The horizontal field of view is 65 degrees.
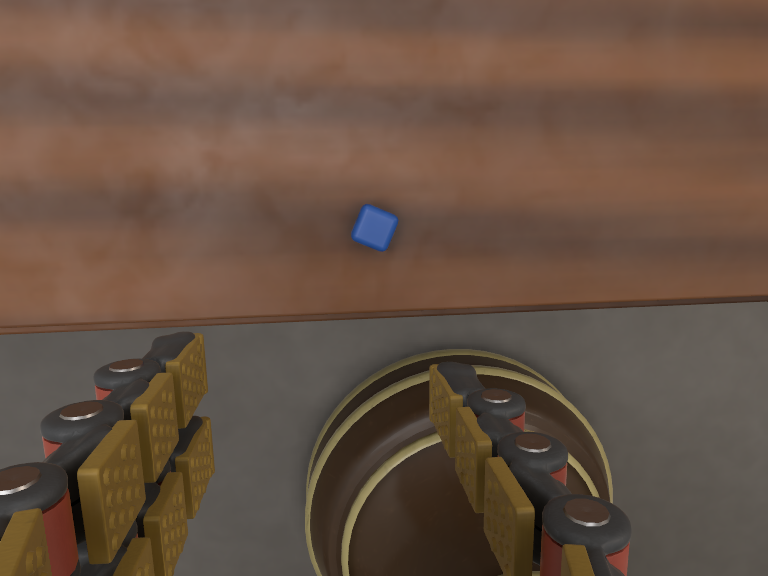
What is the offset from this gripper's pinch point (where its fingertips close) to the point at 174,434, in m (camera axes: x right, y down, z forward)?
(-0.032, -0.003, -0.023)

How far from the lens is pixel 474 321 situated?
1.10 metres

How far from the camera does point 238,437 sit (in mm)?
1101

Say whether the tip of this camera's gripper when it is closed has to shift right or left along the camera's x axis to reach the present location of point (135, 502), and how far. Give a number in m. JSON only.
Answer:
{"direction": "left", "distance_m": 0.031}

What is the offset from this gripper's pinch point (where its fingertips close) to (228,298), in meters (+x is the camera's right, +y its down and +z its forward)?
(-0.055, -0.032, 0.114)

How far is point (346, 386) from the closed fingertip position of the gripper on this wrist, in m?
0.95

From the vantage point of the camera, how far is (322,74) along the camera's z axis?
0.26 m

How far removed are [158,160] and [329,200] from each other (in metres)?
0.08

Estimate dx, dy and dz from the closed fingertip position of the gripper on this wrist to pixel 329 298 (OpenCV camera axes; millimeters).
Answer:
(-8, -32, 118)

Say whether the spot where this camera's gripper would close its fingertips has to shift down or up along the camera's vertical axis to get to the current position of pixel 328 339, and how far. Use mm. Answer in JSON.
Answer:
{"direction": "down", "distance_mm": 55}

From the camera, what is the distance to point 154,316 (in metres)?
0.28

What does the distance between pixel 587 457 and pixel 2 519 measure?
98.0 centimetres

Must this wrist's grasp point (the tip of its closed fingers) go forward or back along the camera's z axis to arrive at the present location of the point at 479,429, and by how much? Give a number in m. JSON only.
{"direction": "back", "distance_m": 0.024}

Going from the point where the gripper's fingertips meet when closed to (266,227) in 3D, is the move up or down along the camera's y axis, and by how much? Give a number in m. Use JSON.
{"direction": "up", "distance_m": 0.065}

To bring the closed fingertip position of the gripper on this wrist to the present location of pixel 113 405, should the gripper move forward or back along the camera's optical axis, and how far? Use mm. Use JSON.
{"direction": "back", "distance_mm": 42}

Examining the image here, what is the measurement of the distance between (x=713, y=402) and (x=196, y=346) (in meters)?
1.26

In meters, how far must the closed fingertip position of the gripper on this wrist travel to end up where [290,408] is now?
0.96

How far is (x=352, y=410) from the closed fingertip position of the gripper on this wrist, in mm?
874

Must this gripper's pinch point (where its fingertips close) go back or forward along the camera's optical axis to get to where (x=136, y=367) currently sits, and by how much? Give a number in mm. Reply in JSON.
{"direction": "back", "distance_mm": 21}

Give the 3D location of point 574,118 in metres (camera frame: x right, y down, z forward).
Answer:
(0.087, -0.078, 0.276)
